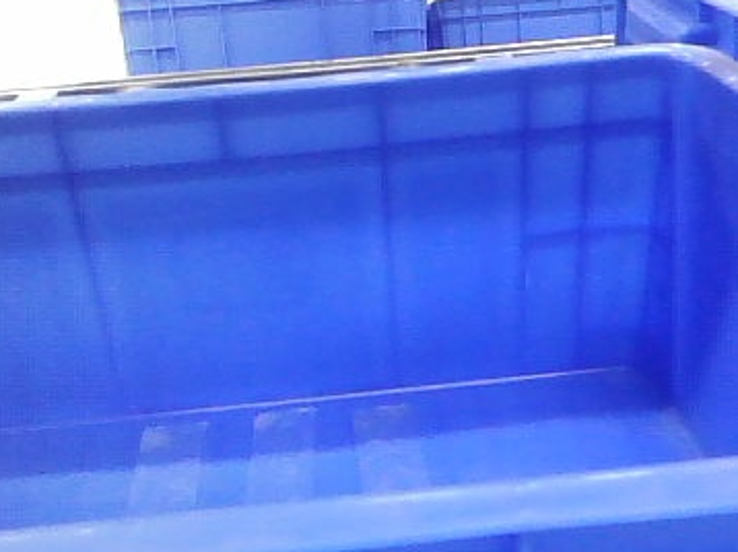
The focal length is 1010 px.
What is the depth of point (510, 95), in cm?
44.3
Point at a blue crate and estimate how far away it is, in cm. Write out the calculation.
Location: (357, 11)
Endpoints: (123, 31), (423, 8)
Span in pixels = √((423 − 123)² + (31 − 8)²) = 301 px
Physical span ≈ 41.4 cm
Depth = focal length × physical span ÷ span in pixels = 1010 × 41.4 ÷ 301 = 138.9 cm
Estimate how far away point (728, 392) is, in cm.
42.2
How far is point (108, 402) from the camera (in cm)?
50.5
